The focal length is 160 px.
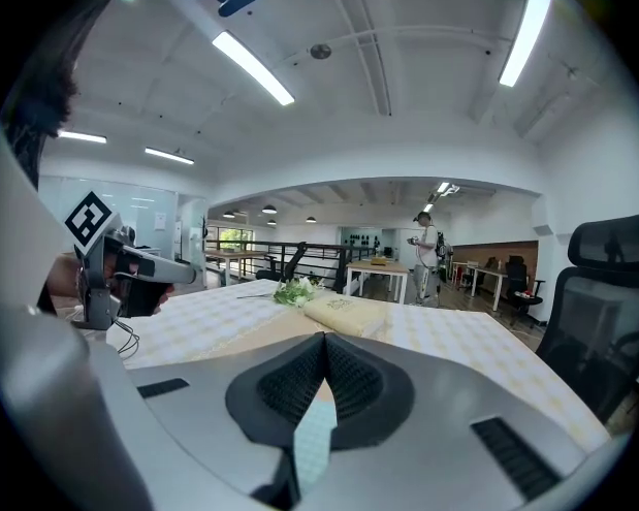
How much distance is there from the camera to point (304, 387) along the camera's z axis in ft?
0.257

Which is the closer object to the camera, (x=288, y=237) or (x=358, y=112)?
(x=358, y=112)

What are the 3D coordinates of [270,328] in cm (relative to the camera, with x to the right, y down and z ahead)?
(-13.7, 20.5, 40.5)

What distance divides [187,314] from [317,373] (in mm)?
536

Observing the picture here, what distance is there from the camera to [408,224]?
4838mm

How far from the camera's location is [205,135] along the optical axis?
2891 millimetres

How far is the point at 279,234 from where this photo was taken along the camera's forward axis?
5499 mm

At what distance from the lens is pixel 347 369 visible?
0.078 m

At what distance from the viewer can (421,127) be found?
199.7 cm

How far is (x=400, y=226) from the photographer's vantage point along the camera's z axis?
194.07 inches

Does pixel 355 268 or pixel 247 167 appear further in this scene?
pixel 247 167

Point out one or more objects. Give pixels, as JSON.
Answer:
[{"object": "pencil pouch", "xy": [315, 443]}]

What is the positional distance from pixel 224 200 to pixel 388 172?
14.522 ft

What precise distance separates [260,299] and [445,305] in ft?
11.381

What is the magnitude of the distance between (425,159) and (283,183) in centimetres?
287.0

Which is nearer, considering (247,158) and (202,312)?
(202,312)

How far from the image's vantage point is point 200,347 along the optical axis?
0.273 metres

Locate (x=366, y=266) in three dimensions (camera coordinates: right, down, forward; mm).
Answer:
(687, 165, 2189)
